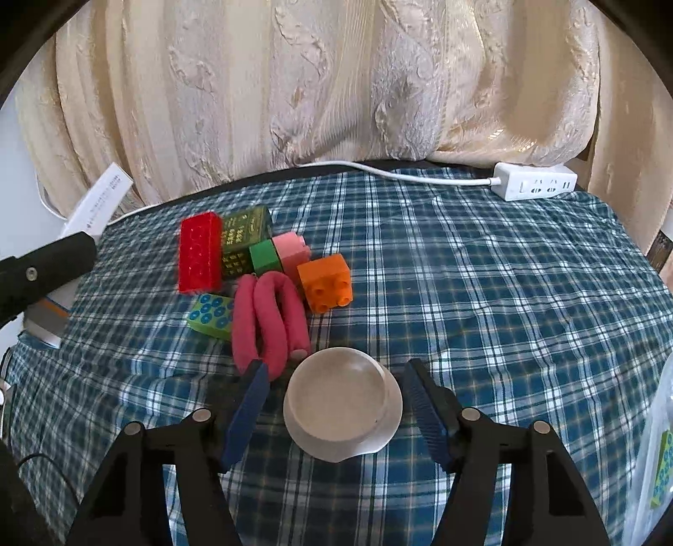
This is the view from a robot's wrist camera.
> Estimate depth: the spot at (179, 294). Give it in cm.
21.9
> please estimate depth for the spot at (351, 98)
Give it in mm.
260
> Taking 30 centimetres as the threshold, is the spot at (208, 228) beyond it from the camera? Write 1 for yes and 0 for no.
0
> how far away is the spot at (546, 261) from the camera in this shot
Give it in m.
0.188
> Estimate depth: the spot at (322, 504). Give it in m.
0.100
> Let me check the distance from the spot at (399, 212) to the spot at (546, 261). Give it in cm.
16.2
